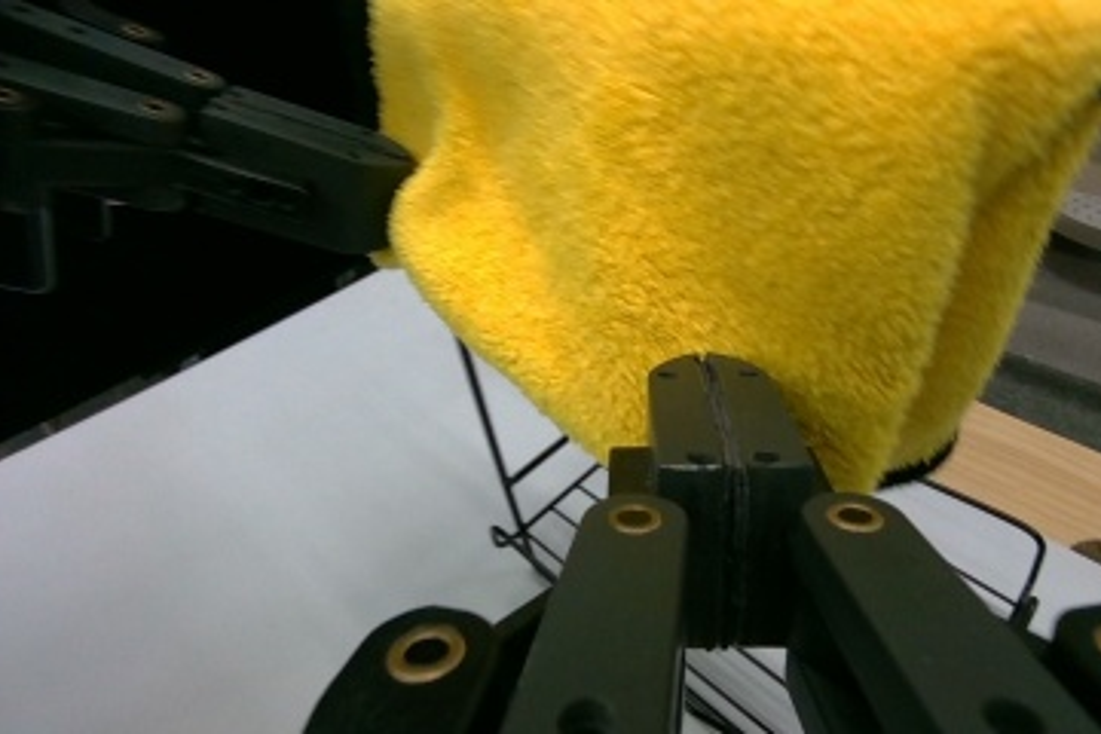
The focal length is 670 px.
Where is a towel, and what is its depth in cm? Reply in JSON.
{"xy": [750, 178], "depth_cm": 11.1}
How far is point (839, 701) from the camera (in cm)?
6.6
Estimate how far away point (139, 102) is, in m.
0.139
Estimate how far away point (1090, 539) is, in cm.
34.8
